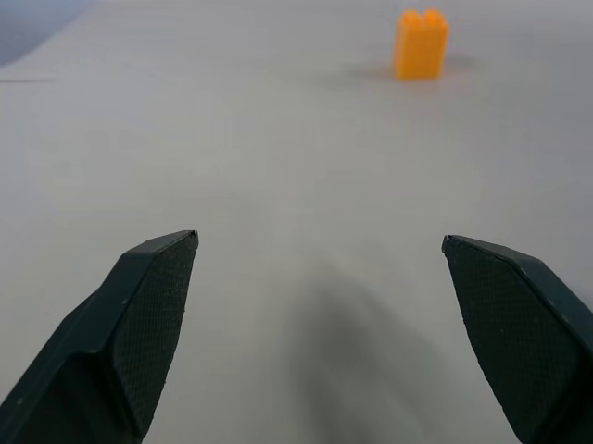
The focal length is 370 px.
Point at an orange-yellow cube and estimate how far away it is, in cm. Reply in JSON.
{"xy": [421, 44], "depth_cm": 26.1}
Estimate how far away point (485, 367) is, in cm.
8.1
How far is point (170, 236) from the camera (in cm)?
9.4
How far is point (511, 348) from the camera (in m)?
0.072
